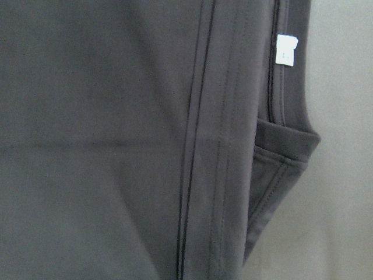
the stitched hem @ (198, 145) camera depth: 16.9 cm
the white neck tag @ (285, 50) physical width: 1.2 cm
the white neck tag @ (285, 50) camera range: 17.3 cm
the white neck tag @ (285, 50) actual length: 2.0 cm
